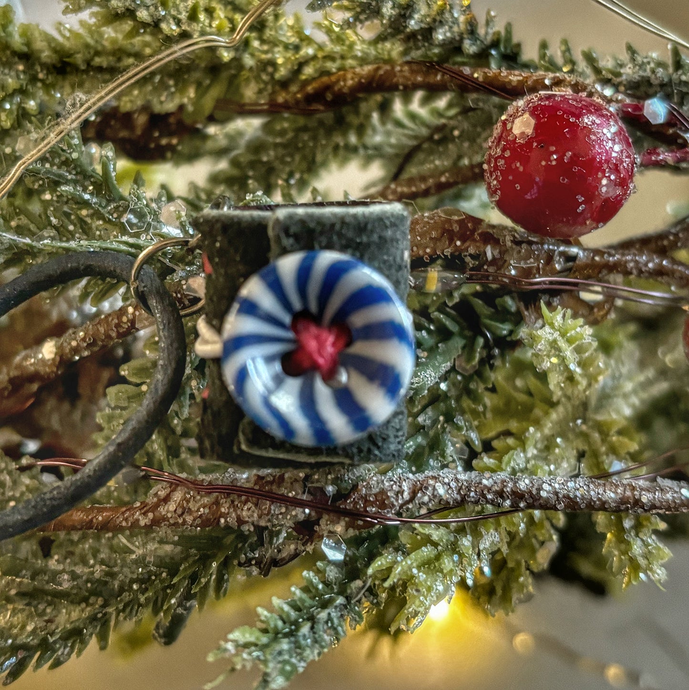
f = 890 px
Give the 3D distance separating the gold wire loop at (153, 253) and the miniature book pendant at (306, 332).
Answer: 1.4 centimeters.
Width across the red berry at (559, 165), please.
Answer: 1.1 centimeters.
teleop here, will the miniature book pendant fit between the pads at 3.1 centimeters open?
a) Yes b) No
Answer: a
